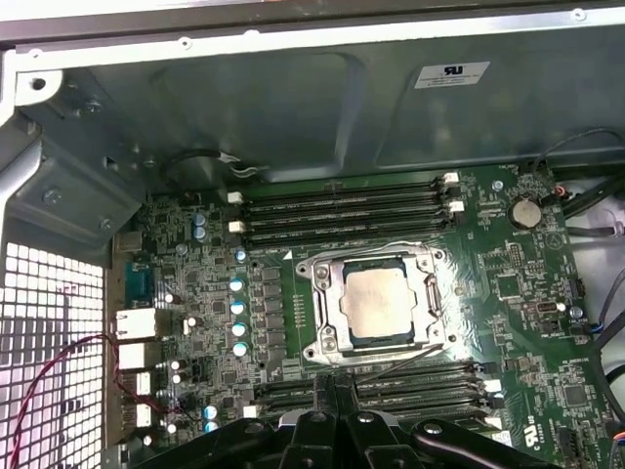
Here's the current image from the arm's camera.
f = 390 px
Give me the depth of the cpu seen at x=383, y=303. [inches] 10.0 inches
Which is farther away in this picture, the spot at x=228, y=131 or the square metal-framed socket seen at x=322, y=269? The square metal-framed socket seen at x=322, y=269
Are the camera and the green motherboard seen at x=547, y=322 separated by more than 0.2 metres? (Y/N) Y
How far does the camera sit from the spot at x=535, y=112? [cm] 21.7 centimetres
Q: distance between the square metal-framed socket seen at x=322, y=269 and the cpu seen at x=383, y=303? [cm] 4.6 centimetres
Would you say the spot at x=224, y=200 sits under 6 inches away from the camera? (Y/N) N
